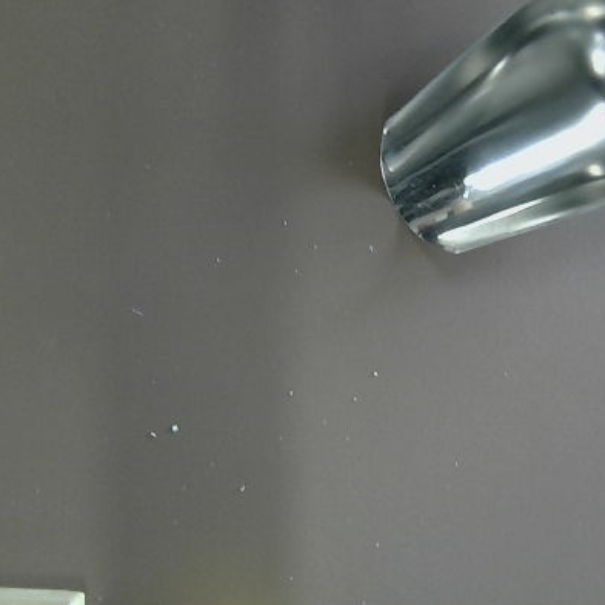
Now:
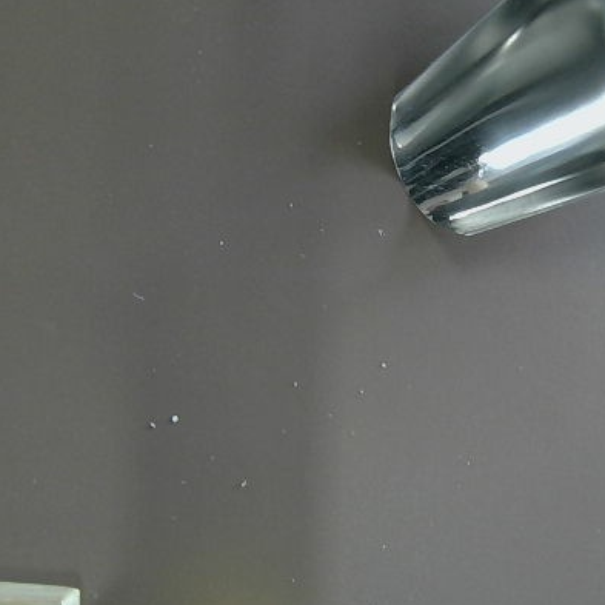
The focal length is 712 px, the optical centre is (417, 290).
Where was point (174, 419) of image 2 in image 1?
[174, 428]
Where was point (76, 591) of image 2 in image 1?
[81, 595]
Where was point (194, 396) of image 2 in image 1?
[194, 406]
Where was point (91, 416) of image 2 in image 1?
[93, 427]
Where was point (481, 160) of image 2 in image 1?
[467, 181]
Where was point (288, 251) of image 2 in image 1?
[283, 267]
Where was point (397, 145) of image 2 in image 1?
[388, 167]
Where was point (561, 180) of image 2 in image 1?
[543, 200]
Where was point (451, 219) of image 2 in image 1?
[439, 237]
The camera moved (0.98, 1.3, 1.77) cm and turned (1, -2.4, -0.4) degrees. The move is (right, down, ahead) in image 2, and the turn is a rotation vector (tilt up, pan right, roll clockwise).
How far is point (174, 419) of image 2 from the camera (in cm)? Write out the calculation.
Match in image 1: (174, 428)
Lens distortion: small
Without the rotation = (174, 428) rotated by (-1, 2.4, 0.4) degrees = (205, 437)
Disparity in x = 205 − 174 = 31 px
Pixels from centre = 205 − 417 = -212 px
Depth = (focal length × move right − pixels from centre × move ahead) ÷ disparity = (712 × 0.98 − (-212) × 1.77) ÷ 31 = (697.76 − (-375.24)) ÷ 31 = 1073 ÷ 31 = 34.6 cm
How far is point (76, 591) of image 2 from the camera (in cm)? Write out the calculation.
Match in image 1: (81, 595)
Lens distortion: small
Without the rotation = (81, 595) rotated by (-1, 2.4, 0.4) degrees = (112, 602)
Disparity in x = 112 − 76 = 36 px
Pixels from centre = 112 − 417 = -305 px
Depth = (focal length × move right − pixels from centre × move ahead) ÷ disparity = (712 × 0.98 − (-305) × 1.77) ÷ 36 = (697.76 − (-539.85)) ÷ 36 = 1237.61 ÷ 36 = 34.4 cm
